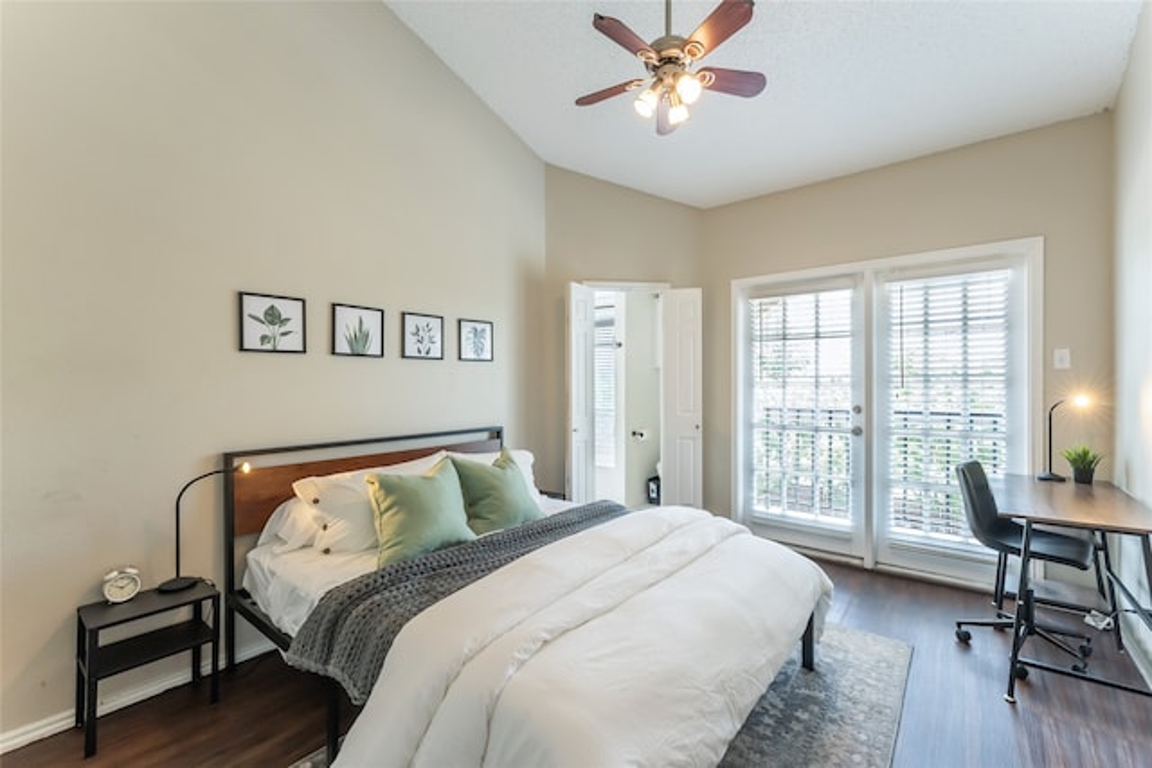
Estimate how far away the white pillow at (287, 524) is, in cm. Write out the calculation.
Opposite edges: (262, 529), (318, 529)
Actual size ≈ 26.6 cm
Apparent size = 318 - 262 = 56 px
Focal length ≈ 520 px
Depth = focal length · actual size / apparent size = 520 · 26.6 / 56 = 247.0 cm
